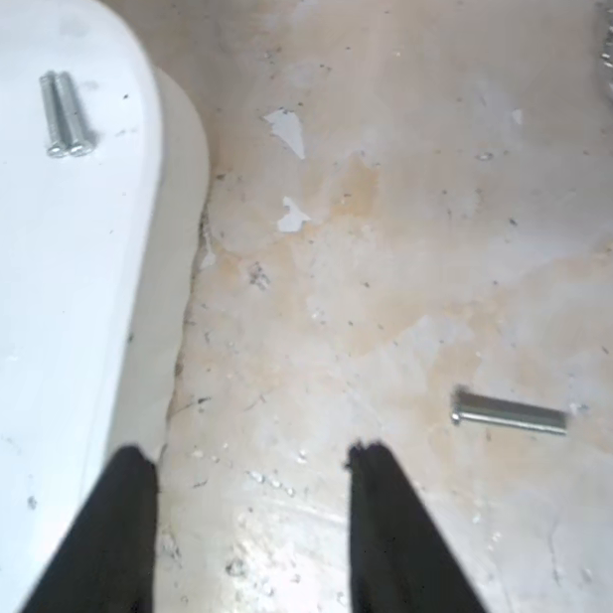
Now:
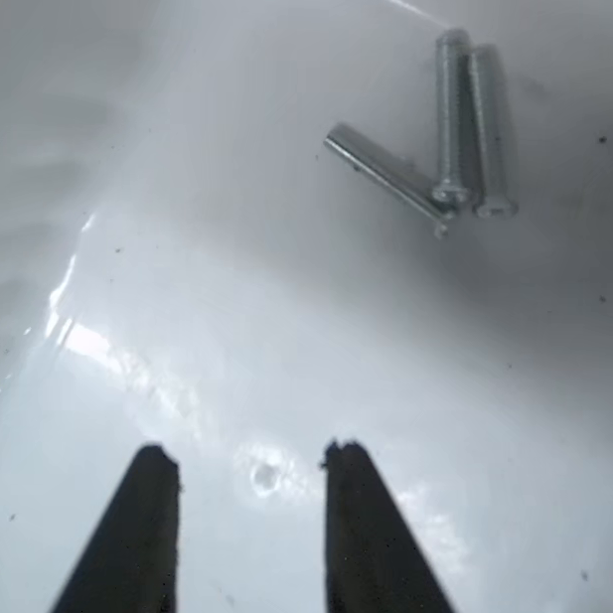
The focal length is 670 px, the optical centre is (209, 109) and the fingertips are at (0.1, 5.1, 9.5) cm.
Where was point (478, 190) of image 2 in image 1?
[69, 142]
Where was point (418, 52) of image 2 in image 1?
[34, 88]
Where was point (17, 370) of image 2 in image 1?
out of view
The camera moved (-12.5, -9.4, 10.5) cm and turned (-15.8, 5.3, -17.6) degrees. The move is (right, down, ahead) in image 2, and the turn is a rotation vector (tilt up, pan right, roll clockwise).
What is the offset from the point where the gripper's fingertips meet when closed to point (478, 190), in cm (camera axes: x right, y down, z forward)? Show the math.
Same point in image 1: (69, 142)
Lens distortion: small
Without the rotation = (69, 142) rotated by (15.8, -5.3, 17.6) degrees = (23, -101)
Parallax in x = 23 - 478 = -455 px
Pixels from centre = 23 - 209 = -186 px
Depth = (focal length * move right - pixels from centre * move ahead) / parallax = (670 * (-12.5) - (-186) * 10.5) / (-455) = (-8375 - (-1953)) / (-455) = -6422 / (-455) = 14.1 cm
Right of the camera = (x - centre x) * depth / focal length = (478 - 209) * 14.1 / 670 = 5.7 cm
Down from the camera = (y - centre y) * depth / focal length = (190 - 109) * 14.1 / 670 = 1.7 cm
Offset = (right, down, depth) - fingertips = (5.7, 1.7, 14.1) - (0.1, 5.1, 9.5) = (5.6, -3.4, 4.6) cm
Between the fingers? no
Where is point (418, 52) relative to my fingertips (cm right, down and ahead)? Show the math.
Same point in image 1: (34, 88)
Lens distortion: small
Without the rotation = (34, 88) rotated by (15.8, -5.3, 17.6) degrees = (0, -173)
Parallax in x = 0 - 418 = -418 px
Pixels from centre = 0 - 209 = -209 px
Depth = (focal length * move right - pixels from centre * move ahead) / parallax = (670 * (-12.5) - (-209) * 10.5) / (-418) = (-8375 - (-2194.5)) / (-418) = -6180.5 / (-418) = 14.8 cm
Right of the camera = (x - centre x) * depth / focal length = (418 - 209) * 14.8 / 670 = 4.6 cm
Down from the camera = (y - centre y) * depth / focal length = (52 - 109) * 14.8 / 670 = -1.3 cm
Offset = (right, down, depth) - fingertips = (4.6, -1.3, 14.8) - (0.1, 5.1, 9.5) = (4.5, -6.4, 5.3) cm
Between the fingers? no
